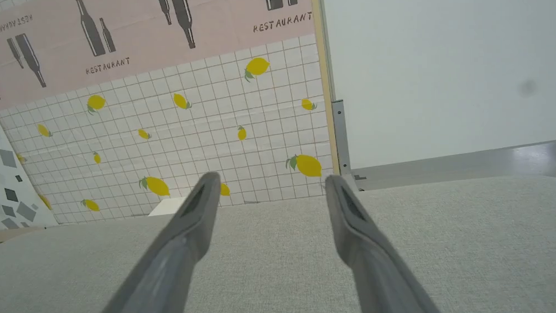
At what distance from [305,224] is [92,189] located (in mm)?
1051

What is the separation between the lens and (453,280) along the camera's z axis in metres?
0.248

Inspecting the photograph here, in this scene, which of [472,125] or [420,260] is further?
[472,125]

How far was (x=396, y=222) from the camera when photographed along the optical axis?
0.341 meters

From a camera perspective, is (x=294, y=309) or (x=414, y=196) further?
(x=414, y=196)

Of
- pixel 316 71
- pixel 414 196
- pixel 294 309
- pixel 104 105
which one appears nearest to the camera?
pixel 294 309

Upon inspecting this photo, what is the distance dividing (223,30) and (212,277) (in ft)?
2.340

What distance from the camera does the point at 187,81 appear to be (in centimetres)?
86.0

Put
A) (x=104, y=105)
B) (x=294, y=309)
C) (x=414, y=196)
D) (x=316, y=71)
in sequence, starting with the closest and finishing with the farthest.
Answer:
(x=294, y=309) → (x=414, y=196) → (x=316, y=71) → (x=104, y=105)

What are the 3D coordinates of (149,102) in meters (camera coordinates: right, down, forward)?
(-0.433, -0.184, 0.895)

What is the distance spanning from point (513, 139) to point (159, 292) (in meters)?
1.290

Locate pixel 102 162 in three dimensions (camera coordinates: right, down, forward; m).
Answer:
(-0.671, 0.024, 1.006)

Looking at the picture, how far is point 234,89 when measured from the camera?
858 mm

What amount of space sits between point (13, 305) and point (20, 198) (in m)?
1.133

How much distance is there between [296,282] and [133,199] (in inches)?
38.95

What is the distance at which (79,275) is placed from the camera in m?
0.351

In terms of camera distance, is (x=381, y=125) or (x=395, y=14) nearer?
(x=395, y=14)

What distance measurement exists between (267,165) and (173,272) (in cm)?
87.5

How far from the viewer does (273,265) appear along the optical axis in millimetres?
305

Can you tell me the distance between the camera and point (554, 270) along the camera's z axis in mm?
240

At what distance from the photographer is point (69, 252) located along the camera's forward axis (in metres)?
0.415

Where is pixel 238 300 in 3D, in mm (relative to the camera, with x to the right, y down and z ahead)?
(-39, 142, 267)

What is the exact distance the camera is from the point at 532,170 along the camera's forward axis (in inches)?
40.71
